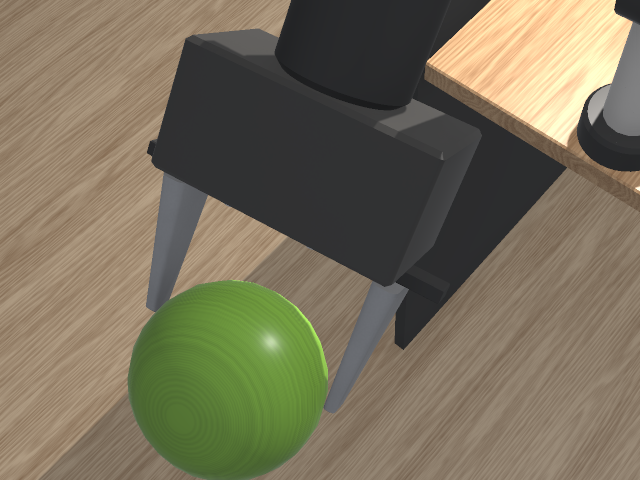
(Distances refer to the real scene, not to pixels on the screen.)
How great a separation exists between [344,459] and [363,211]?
1.206 meters

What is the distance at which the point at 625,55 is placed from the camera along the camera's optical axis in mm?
737

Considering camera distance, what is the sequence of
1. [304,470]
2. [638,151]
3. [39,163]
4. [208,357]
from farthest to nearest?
[39,163] > [304,470] > [638,151] > [208,357]

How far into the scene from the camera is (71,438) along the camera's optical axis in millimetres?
1480

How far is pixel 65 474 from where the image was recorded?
1450 millimetres

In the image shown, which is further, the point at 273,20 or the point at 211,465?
the point at 273,20

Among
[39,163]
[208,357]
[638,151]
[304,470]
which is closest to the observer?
[208,357]

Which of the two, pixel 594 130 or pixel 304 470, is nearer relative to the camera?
pixel 594 130

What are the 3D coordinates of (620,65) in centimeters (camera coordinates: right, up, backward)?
(25.6, 14.9, -75.1)

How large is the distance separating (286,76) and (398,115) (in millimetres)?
40

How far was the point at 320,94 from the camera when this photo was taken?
284 millimetres

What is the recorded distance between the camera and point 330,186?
11.38 inches

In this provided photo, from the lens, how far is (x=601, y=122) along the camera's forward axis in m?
0.806

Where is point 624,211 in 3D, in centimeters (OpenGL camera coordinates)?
(56.7, 5.3, -163.8)

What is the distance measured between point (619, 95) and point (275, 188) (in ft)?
1.823

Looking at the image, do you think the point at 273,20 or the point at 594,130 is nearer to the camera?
the point at 594,130

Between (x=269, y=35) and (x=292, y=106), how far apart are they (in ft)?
0.198

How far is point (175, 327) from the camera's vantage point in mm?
326

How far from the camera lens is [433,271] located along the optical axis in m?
1.382

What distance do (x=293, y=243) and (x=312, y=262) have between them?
0.180 feet

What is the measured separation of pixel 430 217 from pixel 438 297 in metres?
0.030

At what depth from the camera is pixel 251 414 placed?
31.6cm

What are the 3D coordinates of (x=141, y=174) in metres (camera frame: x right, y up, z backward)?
(-0.354, 0.130, -1.746)
